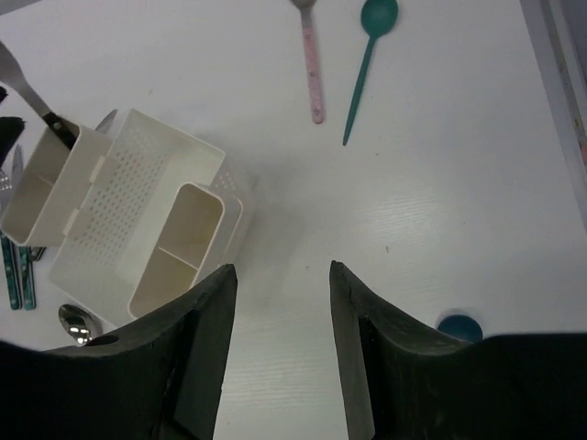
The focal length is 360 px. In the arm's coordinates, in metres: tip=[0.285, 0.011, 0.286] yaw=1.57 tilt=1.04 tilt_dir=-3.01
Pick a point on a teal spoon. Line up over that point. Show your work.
Teal spoon: pixel (380, 13)
Where the gripper would land: (346, 273)
Error right in the image ≈ 0.052 m
Error up in the image ≈ 0.286 m
Image right, in the arm's axes = (cos(yaw), sin(yaw)) = (cos(1.57), sin(1.57)) = (0.001, 1.000)
Image up, in the arm's axes = (-sin(yaw), cos(yaw)) = (-1.000, 0.001)
Move = error right × image right + error up × image up = 0.052 × (0.001, 1.000) + 0.286 × (-1.000, 0.001) = (-0.286, 0.052) m
Target = tip + move = (0.285, 0.011) + (-0.286, 0.052) = (-0.001, 0.063) m
Distance to move = √((-0.286)² + 0.052²) = 0.291 m
Lined up before moving (within 0.02 m)? 0.291 ≥ 0.02, so no
